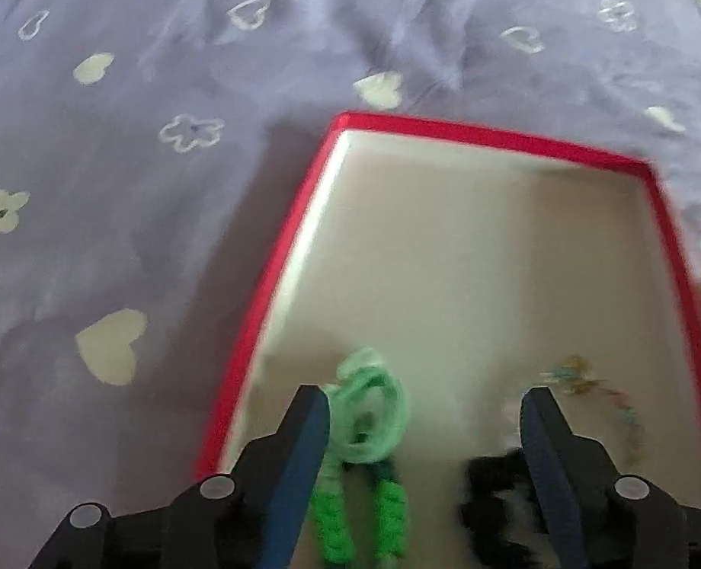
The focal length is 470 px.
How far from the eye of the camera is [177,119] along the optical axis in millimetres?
295

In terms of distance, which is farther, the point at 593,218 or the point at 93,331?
the point at 593,218

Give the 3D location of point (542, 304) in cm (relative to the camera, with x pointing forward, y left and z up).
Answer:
(22.7, -9.7, -1.0)

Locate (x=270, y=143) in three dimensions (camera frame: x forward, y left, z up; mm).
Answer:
(290, 53, 89)

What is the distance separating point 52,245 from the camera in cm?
23.3

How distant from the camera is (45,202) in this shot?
0.250 meters

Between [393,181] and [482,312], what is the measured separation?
10.3 cm

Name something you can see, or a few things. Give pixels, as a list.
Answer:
- fuzzy black hair tie [507,563]
- thin pastel bead bracelet [606,395]

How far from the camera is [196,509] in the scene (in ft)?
0.241

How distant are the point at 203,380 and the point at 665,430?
0.695 feet

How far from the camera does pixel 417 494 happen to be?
173 mm

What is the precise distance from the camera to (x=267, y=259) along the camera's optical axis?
0.773 ft

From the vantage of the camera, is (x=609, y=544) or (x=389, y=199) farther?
(x=389, y=199)

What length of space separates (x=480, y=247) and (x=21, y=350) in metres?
0.253

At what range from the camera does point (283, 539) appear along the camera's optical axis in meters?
0.076

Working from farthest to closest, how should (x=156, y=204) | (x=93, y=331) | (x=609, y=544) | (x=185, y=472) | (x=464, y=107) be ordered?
(x=464, y=107) > (x=156, y=204) > (x=93, y=331) > (x=185, y=472) > (x=609, y=544)

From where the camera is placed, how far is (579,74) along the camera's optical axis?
33.7cm

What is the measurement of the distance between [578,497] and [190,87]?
0.348 metres
